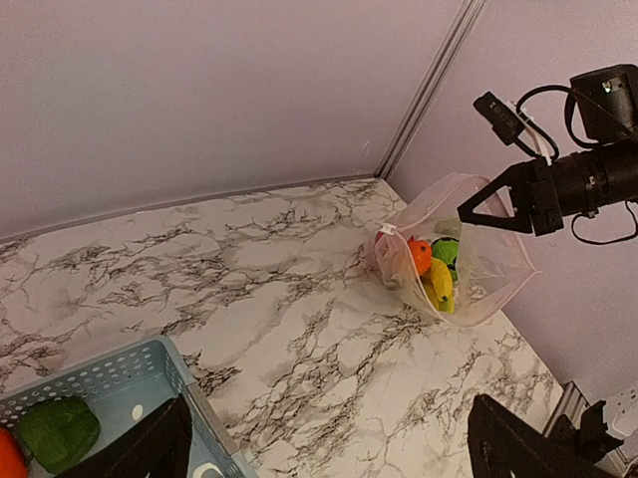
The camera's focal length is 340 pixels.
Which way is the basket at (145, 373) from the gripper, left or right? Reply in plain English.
Aligning the TCP with the basket at (145, 373) requires a shift to the left.
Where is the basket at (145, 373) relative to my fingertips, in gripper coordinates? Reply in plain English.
In the gripper frame, the offset from the fingertips to the basket at (145, 373) is 214 mm left, 191 mm down and 181 mm forward.
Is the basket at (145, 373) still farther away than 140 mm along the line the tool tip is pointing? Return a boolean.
True
